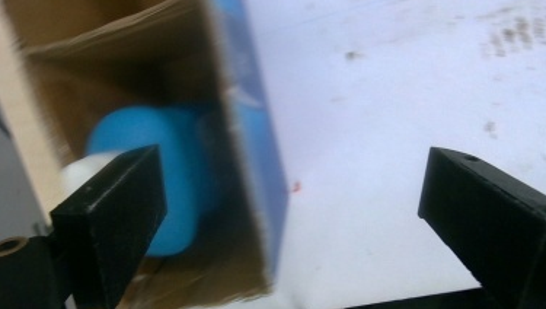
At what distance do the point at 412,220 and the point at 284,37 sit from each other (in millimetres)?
218

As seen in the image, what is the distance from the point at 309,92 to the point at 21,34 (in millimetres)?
218

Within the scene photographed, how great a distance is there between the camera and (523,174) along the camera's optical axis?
30.4cm

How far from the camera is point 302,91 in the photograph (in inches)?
11.79

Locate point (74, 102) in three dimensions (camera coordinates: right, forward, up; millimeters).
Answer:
(-111, 172, 29)

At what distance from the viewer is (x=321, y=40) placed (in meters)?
0.289

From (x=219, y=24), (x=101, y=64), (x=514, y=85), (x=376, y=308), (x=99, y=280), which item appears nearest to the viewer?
(x=99, y=280)

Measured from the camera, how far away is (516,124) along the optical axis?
29.5cm

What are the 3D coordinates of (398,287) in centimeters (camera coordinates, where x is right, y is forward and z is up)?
(13.1, 33.6, -14.0)

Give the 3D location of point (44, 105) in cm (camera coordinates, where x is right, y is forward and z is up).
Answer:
(-11.4, 15.2, 2.4)

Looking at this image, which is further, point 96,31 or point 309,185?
point 309,185

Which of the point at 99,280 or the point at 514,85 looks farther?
the point at 514,85

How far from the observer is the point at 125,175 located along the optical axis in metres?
0.078

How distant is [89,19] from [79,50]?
0.067 metres

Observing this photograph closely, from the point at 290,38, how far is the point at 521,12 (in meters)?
0.197

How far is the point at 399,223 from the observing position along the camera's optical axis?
321mm

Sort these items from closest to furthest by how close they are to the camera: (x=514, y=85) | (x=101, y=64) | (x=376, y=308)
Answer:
1. (x=101, y=64)
2. (x=514, y=85)
3. (x=376, y=308)

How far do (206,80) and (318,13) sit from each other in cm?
12.0

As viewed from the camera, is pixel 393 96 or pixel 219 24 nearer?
pixel 219 24

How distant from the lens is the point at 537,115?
292mm

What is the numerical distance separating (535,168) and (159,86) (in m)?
0.357

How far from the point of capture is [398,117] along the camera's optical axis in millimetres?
299

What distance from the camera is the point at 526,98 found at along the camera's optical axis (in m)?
0.289
